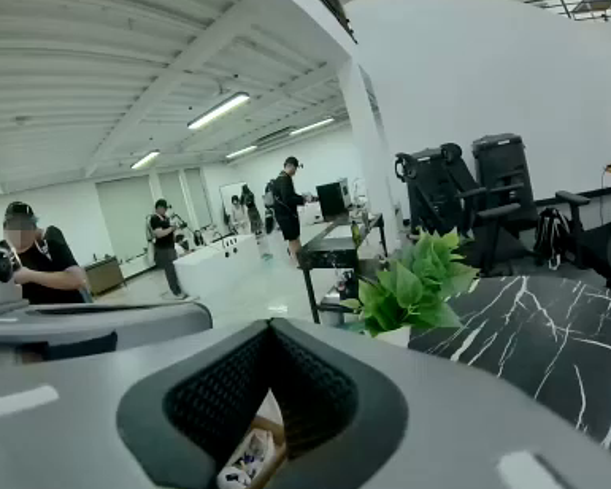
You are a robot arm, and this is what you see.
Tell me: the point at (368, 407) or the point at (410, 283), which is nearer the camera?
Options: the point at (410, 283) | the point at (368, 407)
the point at (368, 407)

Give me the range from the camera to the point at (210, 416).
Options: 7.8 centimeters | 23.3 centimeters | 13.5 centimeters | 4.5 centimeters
7.8 centimeters

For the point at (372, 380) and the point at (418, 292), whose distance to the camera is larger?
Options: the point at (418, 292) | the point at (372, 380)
the point at (418, 292)

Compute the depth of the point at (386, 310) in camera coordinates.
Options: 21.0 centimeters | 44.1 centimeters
44.1 centimeters

